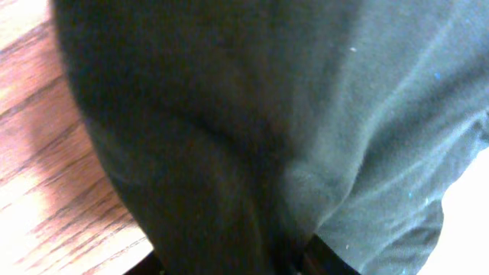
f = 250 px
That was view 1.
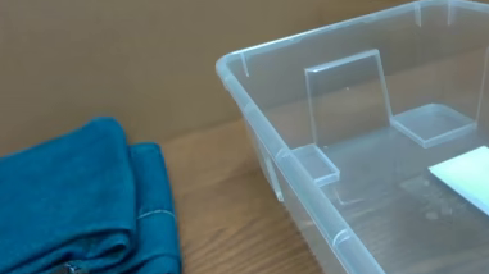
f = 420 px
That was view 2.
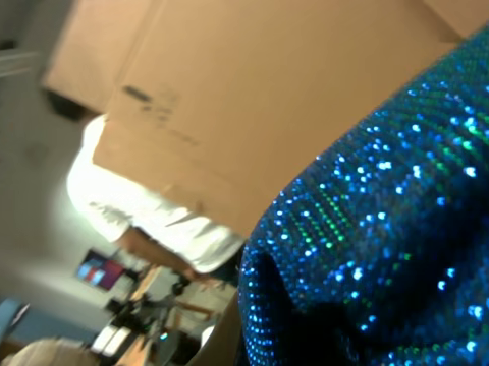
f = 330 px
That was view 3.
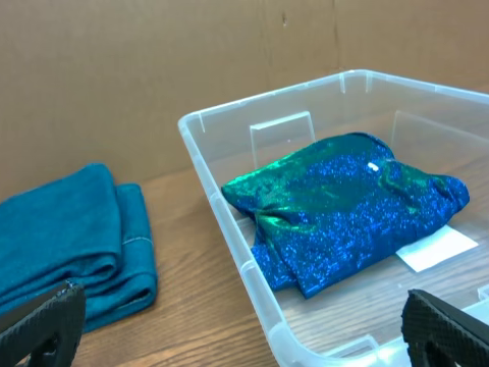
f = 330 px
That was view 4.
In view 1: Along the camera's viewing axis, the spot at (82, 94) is 68 millimetres out.
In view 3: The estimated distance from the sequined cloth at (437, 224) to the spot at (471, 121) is 22 millimetres.
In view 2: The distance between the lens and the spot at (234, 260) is 360 millimetres.
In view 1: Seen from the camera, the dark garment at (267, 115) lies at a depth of 85 millimetres.
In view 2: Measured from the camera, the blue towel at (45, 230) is 373 millimetres away.
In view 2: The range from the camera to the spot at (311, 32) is 449 millimetres.
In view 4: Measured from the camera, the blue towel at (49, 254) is 352 millimetres away.
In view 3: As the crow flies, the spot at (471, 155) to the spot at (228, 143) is 879 millimetres.
